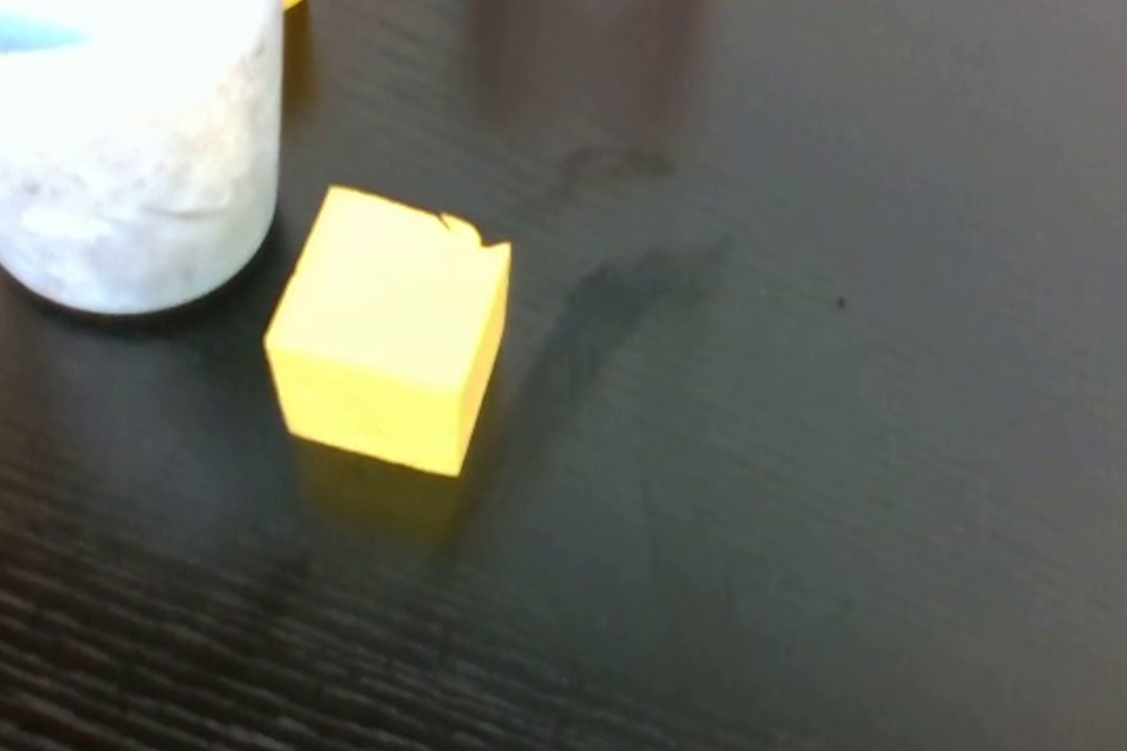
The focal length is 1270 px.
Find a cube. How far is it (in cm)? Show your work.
Location: (385, 331)
Opposite edges: (352, 450), (418, 210)
Apparent span = √((418 - 352)² + (450 - 210)²) = 249 px
Physical span ≈ 4.9 cm
Distance = focal length · physical span / apparent span = 1270 · 4.9 / 249 = 25.0 cm
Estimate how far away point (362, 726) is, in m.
0.233
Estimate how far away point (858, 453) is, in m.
0.278
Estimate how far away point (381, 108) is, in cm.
29.7
